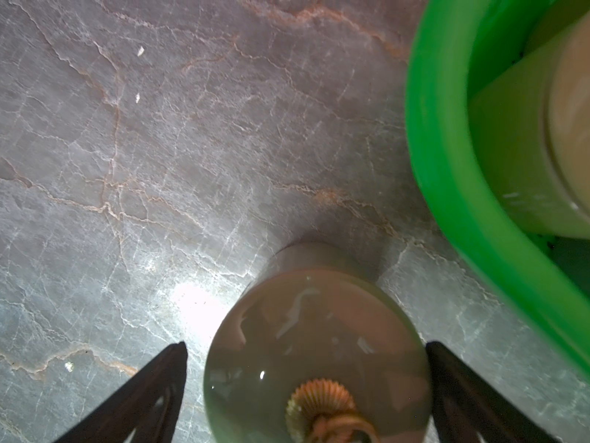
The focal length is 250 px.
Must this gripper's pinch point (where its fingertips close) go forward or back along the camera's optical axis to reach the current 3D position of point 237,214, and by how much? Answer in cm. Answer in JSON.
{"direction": "forward", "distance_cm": 7.4}

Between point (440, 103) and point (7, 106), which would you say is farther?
point (7, 106)

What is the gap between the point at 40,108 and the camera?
6.78 inches

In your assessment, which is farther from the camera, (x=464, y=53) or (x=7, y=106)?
(x=7, y=106)

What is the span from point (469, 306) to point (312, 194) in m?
0.127

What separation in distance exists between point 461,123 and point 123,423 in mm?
116

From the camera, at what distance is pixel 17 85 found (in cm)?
17.2

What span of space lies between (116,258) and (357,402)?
176 mm

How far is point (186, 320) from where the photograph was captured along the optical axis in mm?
175

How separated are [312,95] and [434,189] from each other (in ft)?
0.392

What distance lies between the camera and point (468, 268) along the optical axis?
164 mm

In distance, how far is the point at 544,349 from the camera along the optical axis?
16.5 cm

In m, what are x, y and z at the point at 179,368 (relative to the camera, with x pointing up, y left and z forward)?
(-0.050, 0.043, 0.093)

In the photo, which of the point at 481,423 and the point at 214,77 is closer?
the point at 481,423

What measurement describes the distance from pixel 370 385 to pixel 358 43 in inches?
7.00

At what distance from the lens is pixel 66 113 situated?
17.2cm

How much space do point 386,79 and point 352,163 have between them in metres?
0.056

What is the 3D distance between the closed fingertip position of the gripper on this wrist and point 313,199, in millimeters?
95

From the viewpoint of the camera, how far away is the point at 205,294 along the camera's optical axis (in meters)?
0.173

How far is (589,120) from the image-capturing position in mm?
70

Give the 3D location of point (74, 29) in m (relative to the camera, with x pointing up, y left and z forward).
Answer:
(0.121, 0.149, 0.168)

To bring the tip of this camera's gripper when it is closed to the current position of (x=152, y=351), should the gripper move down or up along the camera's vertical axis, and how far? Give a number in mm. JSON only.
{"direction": "down", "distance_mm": 36}

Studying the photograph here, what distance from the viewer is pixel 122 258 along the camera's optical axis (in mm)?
175

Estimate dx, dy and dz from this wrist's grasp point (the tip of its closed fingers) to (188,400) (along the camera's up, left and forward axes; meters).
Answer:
(-0.068, 0.077, 0.082)

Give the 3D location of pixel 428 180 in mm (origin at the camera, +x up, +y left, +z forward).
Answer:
(11, -39, 71)
